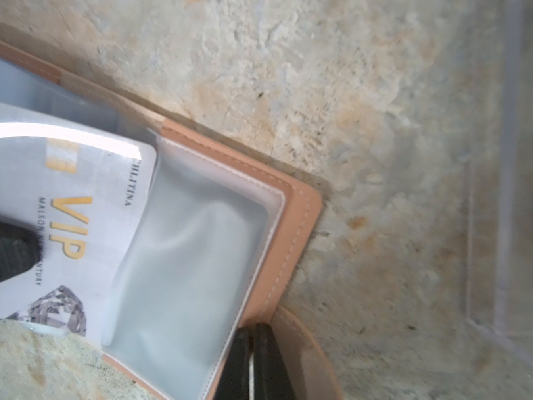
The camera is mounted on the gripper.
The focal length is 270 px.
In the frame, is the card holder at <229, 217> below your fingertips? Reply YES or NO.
NO

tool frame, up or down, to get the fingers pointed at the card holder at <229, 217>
up

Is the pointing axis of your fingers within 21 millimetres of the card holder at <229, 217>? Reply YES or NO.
NO

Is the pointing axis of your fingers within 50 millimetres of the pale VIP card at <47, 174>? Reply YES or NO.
NO

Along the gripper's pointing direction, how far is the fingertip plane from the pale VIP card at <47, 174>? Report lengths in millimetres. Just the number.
19

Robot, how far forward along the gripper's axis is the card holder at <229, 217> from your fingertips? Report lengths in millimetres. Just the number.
14

